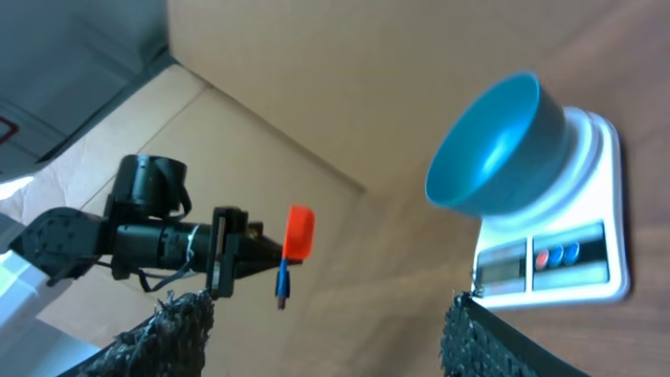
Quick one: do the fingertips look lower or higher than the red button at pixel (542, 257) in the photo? Lower
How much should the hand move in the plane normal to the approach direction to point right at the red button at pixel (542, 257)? Right 19.0 centimetres, down 11.4 centimetres
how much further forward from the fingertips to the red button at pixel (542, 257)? About 18.2 centimetres
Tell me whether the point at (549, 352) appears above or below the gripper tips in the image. Below
